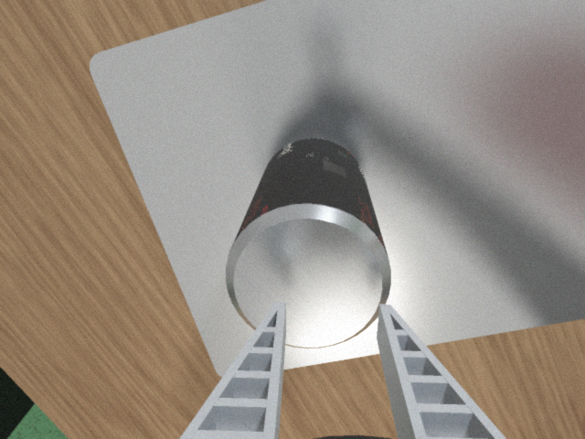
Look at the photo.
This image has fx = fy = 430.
[request] Tell me which way, left or right, the TCP should go for the spot at pixel x=551, y=401.
1: left
2: right
[reply] 2
[request] which direction should the robot hand go, and how much, to face the can straight on
1: left: 0.3 in; down: 0.8 in
2: left: 0.3 in; up: 0.8 in
[reply] 2
[request] How much should the hand move up or down, in its own frame, to line up with the spot at pixel x=551, y=401?
1: down: 6.7 in
2: up: 6.7 in
[reply] 1
[request] The spot at pixel x=101, y=41: how far above or below the gripper axis, as the wrist camera sees it?
1: down: 3.5 in
2: up: 3.5 in
[reply] 2
[request] by how far is the spot at pixel x=526, y=392 above or below the gripper axis in the wrist cam image
1: up: 6.4 in
2: down: 6.4 in
[reply] 2
[request] How far ahead along the tool axis is the can from the TCP?
[reply] 0.7 in
[request] quick check: the spot at pixel x=101, y=41 left or right of the tool tip
1: left
2: right
[reply] 1
